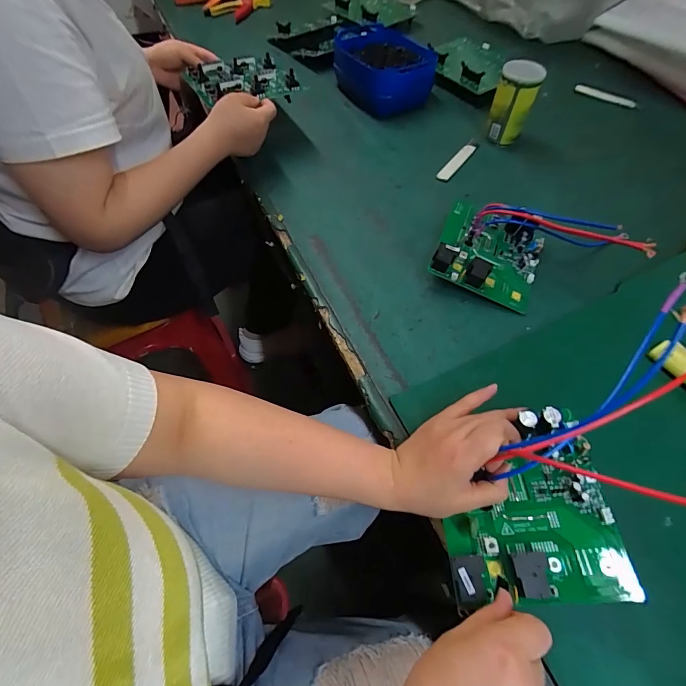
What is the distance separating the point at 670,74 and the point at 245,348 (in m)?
1.091

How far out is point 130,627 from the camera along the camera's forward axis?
0.193m

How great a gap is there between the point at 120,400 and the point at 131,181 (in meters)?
0.388

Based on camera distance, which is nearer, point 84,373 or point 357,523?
point 84,373

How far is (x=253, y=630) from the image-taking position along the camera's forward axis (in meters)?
0.433

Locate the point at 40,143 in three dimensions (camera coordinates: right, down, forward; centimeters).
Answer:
(-32.6, -21.5, 40.7)

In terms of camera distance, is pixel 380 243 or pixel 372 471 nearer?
pixel 372 471

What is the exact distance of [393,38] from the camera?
2.588 ft

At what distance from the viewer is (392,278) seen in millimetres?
524

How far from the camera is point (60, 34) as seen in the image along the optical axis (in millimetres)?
384

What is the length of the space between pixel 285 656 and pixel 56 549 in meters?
0.388

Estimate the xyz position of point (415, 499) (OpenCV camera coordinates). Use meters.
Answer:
(0.064, 0.138, 0.334)

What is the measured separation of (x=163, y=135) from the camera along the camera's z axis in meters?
0.618

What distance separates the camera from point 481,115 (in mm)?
736

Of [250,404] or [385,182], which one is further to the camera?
[385,182]

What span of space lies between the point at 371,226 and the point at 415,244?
0.247 feet

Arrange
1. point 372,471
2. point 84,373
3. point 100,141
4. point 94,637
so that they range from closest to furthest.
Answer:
point 94,637, point 84,373, point 372,471, point 100,141

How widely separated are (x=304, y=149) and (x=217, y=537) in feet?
2.052

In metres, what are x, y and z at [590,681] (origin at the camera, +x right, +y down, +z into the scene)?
(0.195, 0.266, 0.297)

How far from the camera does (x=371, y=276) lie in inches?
20.84

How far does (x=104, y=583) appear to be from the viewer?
0.190m

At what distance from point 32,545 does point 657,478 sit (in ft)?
1.642

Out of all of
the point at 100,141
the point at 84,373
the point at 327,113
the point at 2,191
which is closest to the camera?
the point at 84,373
